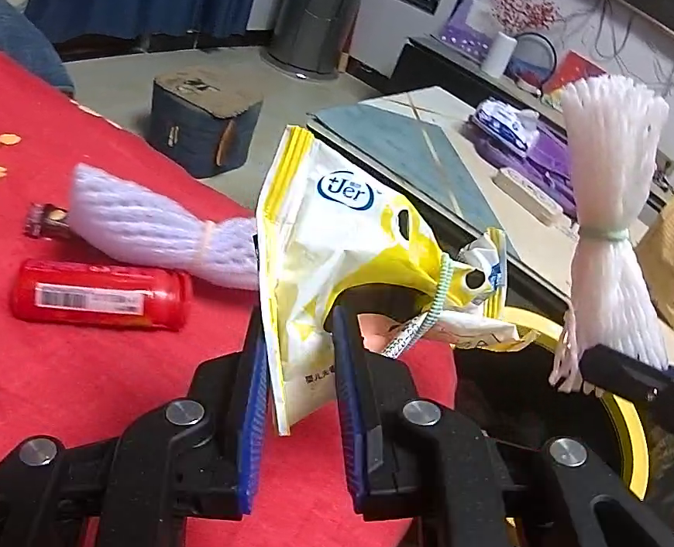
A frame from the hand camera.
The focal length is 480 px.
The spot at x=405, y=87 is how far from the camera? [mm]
1952
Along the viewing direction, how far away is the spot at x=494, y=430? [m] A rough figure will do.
0.57
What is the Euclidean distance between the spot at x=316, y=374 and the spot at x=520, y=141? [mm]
1055
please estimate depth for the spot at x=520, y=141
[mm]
1025
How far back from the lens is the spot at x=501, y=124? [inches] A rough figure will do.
41
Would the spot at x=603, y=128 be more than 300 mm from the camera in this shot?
no
